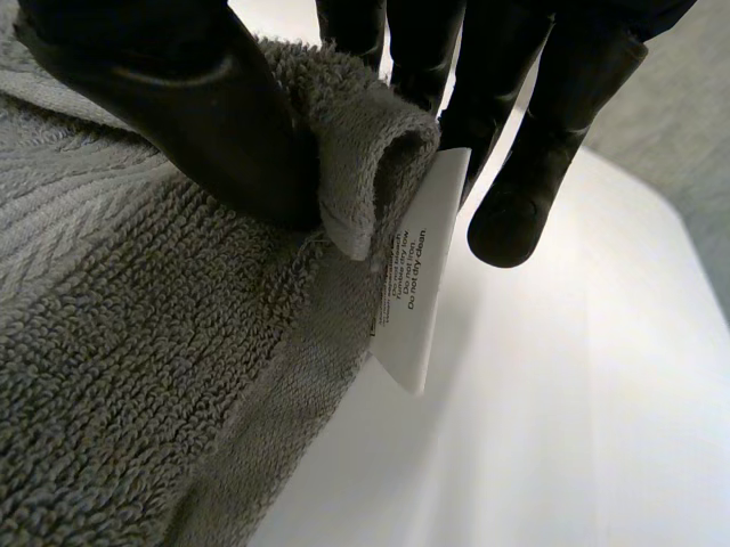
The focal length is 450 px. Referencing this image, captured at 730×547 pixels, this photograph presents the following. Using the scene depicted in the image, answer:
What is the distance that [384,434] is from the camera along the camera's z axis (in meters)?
0.14

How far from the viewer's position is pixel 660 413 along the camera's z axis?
218 millimetres

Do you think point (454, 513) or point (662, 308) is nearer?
point (454, 513)

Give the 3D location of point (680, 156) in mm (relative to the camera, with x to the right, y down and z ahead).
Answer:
(337, -119, 469)

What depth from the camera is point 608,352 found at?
0.23 meters

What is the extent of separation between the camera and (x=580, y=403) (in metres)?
0.20

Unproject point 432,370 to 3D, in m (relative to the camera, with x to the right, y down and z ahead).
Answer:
(0.028, 0.039, 0.173)

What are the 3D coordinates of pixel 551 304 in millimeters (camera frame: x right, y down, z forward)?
(102, 19, 240)

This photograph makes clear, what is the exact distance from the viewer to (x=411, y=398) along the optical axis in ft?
0.52

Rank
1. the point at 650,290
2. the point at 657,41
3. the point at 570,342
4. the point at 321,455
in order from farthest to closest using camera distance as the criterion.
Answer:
the point at 657,41 → the point at 650,290 → the point at 570,342 → the point at 321,455

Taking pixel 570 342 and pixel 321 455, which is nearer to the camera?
pixel 321 455

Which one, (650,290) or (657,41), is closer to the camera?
(650,290)

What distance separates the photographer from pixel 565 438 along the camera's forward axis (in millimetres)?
178

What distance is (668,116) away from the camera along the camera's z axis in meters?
0.45

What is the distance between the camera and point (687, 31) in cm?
41.4

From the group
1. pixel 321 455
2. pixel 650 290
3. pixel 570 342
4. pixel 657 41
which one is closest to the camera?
pixel 321 455

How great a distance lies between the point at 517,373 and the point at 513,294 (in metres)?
0.05

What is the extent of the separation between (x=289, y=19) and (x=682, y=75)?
0.38 metres

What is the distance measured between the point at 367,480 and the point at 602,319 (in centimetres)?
18.5

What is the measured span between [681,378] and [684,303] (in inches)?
3.90

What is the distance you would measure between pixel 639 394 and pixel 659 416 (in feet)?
0.04

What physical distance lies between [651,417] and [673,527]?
0.05 m

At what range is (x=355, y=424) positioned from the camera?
143 mm
